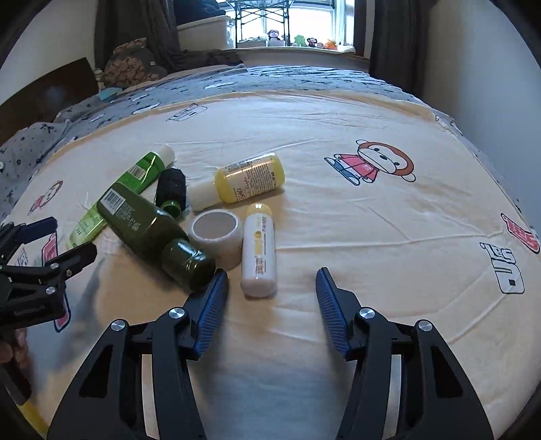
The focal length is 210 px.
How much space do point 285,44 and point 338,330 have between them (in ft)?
6.870

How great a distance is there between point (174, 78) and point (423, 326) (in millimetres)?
1427

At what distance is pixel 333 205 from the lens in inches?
6.57

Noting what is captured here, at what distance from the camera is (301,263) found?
13.2 centimetres

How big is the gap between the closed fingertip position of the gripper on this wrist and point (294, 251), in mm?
25

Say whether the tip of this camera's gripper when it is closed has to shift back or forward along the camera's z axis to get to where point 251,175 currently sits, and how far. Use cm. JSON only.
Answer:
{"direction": "forward", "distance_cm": 3.2}

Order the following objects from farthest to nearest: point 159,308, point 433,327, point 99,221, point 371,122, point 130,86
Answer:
point 130,86 > point 371,122 > point 99,221 > point 159,308 > point 433,327

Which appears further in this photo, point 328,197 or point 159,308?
point 328,197

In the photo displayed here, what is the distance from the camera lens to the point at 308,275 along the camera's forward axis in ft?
0.412

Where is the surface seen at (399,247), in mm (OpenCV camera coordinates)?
(97, 18, 134)

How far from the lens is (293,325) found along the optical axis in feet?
0.344

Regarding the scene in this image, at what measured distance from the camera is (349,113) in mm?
320

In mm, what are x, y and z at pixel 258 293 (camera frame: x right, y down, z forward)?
(-7, 39, 112)

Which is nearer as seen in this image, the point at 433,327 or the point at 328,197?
the point at 433,327

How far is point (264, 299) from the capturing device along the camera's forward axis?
11.6 centimetres

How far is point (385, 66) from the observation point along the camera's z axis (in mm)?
954

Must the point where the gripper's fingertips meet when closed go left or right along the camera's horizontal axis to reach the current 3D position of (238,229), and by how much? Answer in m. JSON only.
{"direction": "left", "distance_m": 0.020}

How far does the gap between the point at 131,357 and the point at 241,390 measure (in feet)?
0.188

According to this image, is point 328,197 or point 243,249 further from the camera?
point 328,197

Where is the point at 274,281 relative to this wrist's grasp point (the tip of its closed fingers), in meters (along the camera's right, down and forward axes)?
(0.001, -0.005, -0.019)

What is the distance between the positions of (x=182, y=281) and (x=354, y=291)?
101mm

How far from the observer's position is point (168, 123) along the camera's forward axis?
331 millimetres

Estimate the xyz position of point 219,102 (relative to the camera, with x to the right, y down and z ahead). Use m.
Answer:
(-0.105, -0.253, 0.377)

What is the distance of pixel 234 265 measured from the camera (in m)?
0.129

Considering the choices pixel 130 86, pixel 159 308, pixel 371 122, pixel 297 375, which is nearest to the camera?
pixel 297 375

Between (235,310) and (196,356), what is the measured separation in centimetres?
5.0
